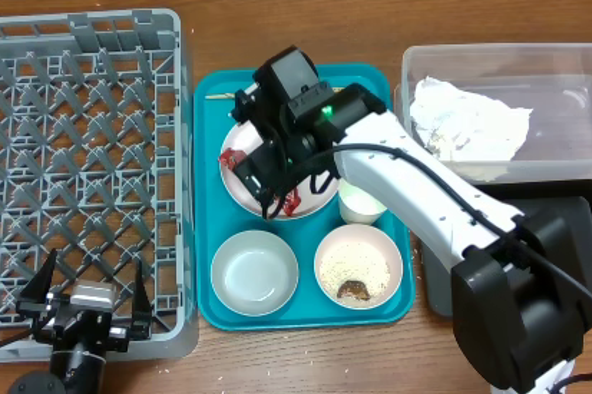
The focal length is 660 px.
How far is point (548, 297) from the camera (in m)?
0.51
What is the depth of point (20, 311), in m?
0.70
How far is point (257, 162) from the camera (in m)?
0.79
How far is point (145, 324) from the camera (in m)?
0.73
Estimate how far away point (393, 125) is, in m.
0.59
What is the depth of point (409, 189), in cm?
54.3
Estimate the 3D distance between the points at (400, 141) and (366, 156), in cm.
3.4
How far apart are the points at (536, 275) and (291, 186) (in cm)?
33.0
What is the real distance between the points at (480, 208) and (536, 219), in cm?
4.2
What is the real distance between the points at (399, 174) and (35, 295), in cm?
40.3
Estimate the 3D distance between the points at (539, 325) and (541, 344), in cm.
1.4
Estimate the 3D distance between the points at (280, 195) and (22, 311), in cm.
31.9
